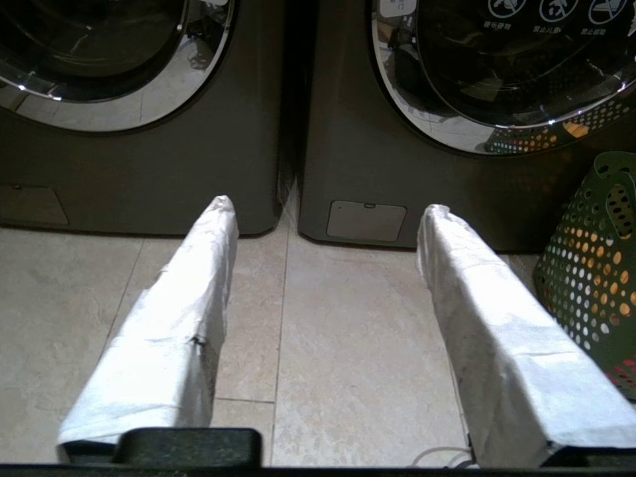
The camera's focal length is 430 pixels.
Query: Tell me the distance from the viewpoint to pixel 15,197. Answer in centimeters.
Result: 85.2 cm
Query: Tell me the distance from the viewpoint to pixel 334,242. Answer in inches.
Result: 39.9 in
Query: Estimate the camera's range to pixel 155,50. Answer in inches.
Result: 26.1 in
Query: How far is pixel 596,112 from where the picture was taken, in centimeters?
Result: 77.7 cm
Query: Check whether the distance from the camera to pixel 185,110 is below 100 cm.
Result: yes
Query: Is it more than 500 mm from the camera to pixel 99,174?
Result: yes
